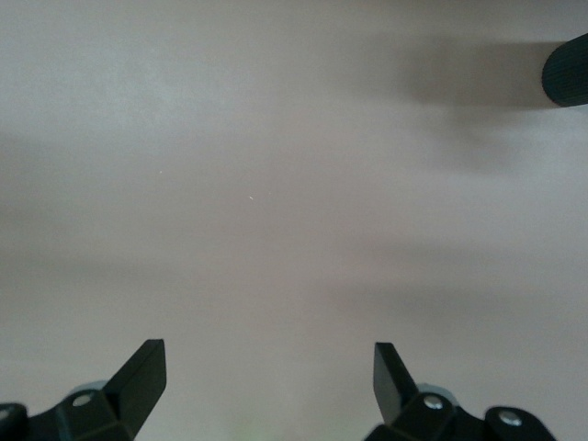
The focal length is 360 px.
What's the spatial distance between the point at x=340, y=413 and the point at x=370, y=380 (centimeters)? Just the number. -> 8.7
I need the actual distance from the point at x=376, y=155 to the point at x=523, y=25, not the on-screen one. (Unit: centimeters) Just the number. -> 28.2
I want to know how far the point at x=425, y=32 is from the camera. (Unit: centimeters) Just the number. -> 52.2
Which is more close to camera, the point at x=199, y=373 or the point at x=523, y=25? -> point at x=523, y=25
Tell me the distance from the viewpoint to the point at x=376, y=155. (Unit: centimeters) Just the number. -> 55.9
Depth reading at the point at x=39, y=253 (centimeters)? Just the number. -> 59.3
